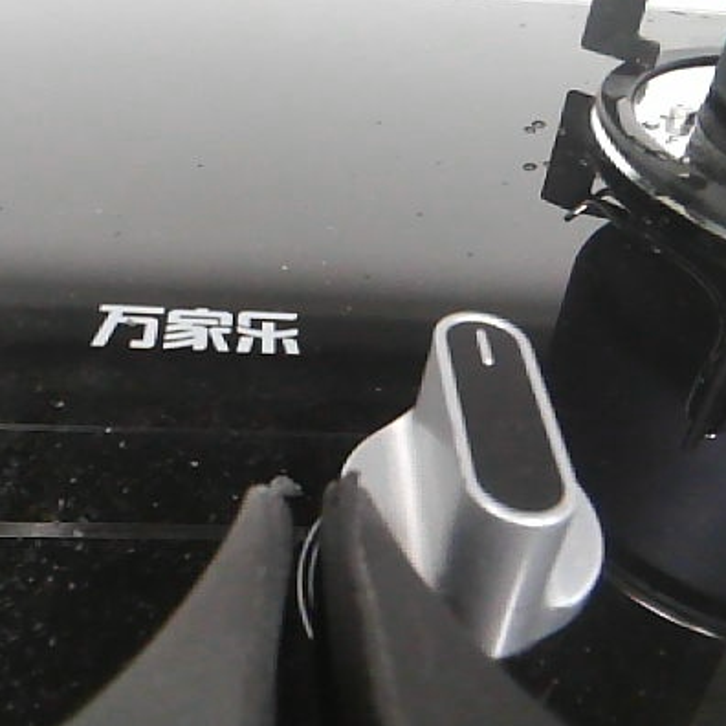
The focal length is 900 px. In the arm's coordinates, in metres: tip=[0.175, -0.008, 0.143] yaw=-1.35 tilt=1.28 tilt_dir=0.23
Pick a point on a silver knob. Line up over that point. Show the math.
Silver knob: at (492, 479)
Where the gripper would land: (297, 700)
Error right in the image ≈ 0.025 m
Error up in the image ≈ 0.010 m
Image right, in the arm's axes = (cos(yaw), sin(yaw)) = (cos(-1.35), sin(-1.35)) = (0.219, -0.976)
Image up, in the arm's axes = (-sin(yaw), cos(yaw)) = (0.976, 0.219)
Move = error right × image right + error up × image up = 0.025 × (0.219, -0.976) + 0.010 × (0.976, 0.219) = (0.015, -0.022) m
New position = tip + move = (0.175, -0.008) + (0.015, -0.022) = (0.190, -0.030) m
Length of the move = √(0.015² + (-0.022)²) = 0.027 m
Lined up to begin with (within 0.02 m)? 0.027 ≥ 0.02, so no
